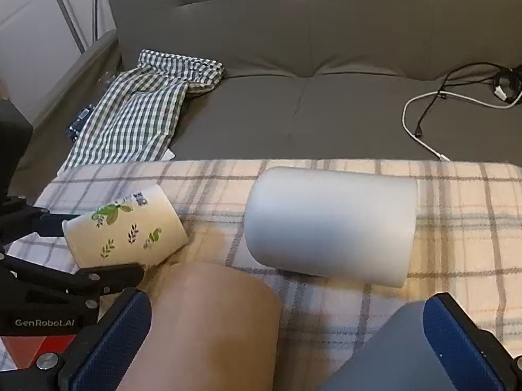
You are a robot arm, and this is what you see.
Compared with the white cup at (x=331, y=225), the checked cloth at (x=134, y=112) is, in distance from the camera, farther.
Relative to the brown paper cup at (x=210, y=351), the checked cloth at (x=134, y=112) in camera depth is farther.
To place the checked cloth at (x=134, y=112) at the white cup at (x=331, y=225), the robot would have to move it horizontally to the right in the image.
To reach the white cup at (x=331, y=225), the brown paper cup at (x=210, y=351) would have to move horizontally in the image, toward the right.
